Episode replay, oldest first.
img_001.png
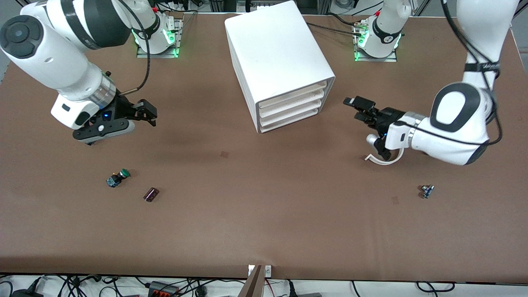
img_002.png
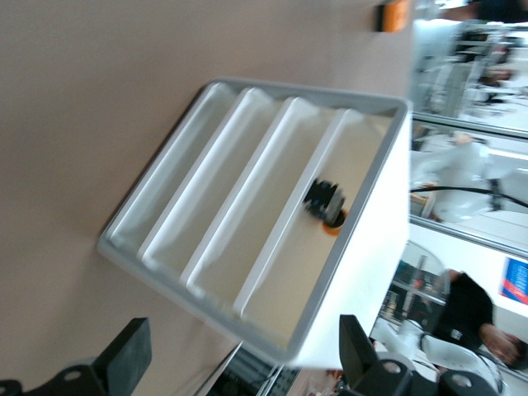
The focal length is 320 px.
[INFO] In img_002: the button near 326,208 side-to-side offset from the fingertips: Right by 7.4 cm.
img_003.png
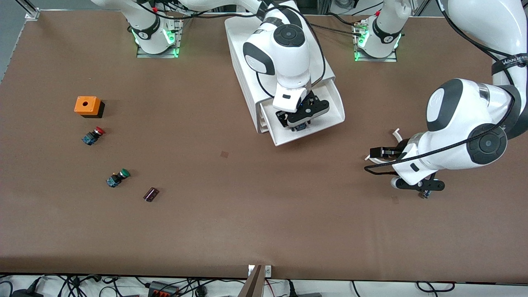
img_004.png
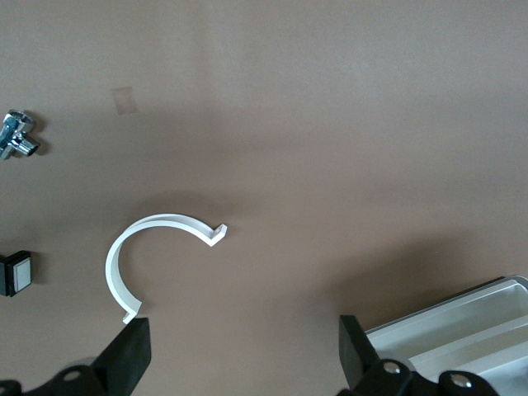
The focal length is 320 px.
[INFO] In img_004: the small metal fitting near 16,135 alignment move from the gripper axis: Left by 27.0 cm and up by 11.9 cm.
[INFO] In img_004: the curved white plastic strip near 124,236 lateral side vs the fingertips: Left.
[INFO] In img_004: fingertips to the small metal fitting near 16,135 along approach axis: 20.2 cm.
